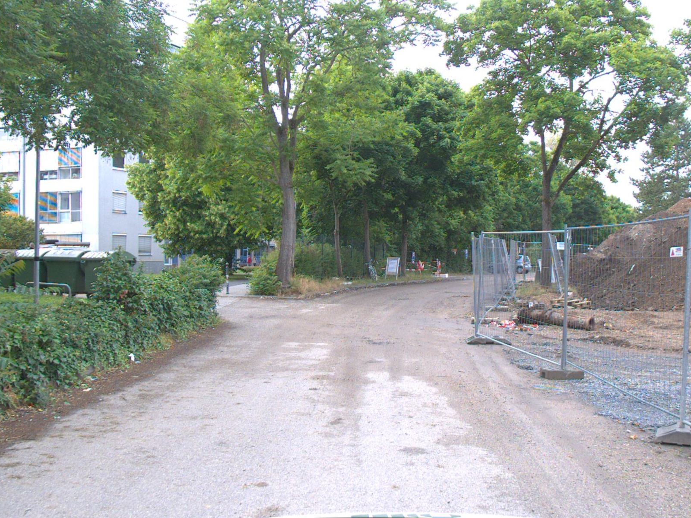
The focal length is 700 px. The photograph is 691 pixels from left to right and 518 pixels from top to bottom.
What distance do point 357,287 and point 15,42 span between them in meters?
22.6

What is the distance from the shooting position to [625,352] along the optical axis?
1187 cm

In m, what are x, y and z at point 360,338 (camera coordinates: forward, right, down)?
(12.91, 0.29, 1.40)

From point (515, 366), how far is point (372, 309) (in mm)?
9604

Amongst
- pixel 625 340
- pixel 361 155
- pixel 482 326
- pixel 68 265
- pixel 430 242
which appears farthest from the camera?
pixel 430 242

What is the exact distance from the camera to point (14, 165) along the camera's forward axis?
5484 centimetres

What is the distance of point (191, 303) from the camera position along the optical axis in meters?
13.4

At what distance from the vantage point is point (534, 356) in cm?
1122

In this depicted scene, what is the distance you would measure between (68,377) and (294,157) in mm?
17456

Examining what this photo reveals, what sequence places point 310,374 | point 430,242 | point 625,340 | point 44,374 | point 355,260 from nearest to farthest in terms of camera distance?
point 44,374 → point 310,374 → point 625,340 → point 355,260 → point 430,242

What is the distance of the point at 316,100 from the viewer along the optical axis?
2234 cm

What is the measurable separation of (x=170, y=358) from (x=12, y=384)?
3.30 m

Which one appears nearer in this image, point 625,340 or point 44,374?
point 44,374

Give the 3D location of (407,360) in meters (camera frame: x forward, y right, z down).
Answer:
(10.52, 0.93, 1.46)

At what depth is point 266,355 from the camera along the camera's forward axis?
10.6m

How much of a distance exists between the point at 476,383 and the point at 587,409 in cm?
172

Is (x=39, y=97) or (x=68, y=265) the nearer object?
(x=39, y=97)

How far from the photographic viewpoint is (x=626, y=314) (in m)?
17.5

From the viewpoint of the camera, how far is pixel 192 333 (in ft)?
42.6

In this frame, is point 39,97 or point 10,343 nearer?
point 10,343

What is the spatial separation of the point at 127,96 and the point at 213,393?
415 centimetres

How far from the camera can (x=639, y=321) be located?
1527 centimetres

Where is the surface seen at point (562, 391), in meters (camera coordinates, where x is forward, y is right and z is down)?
(8.18, 2.57, 1.50)
